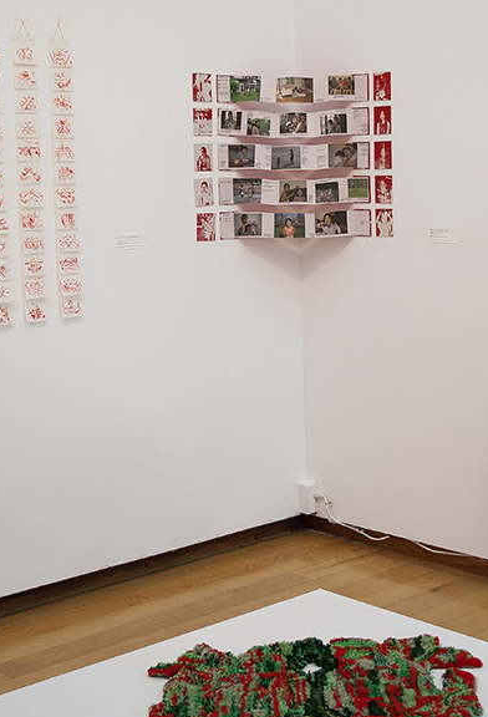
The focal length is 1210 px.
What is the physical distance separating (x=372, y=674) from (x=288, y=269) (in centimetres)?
250

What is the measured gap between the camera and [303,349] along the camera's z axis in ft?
17.9

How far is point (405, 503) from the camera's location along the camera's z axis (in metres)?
5.09

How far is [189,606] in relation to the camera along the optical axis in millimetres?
4600

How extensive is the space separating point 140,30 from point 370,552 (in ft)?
7.77

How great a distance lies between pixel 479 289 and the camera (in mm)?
4660

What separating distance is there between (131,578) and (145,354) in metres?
0.92

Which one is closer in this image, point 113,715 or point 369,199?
point 113,715

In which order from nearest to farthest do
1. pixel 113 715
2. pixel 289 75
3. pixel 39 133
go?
pixel 113 715 < pixel 39 133 < pixel 289 75

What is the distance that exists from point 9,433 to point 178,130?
1397 mm

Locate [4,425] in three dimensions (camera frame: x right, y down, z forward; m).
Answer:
(-0.87, 0.24, 4.48)

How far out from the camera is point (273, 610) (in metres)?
3.80

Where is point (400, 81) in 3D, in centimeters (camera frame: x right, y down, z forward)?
(63, -112, 487)

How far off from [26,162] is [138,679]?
6.56 ft

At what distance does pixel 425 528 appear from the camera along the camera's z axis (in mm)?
5019

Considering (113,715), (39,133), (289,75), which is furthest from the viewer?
(289,75)

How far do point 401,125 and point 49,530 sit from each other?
6.98ft

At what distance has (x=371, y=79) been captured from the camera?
4.97 metres

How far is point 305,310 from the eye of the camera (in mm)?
5408

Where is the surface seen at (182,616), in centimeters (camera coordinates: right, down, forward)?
(-22, 95, 449)

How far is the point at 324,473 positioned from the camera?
17.9 ft
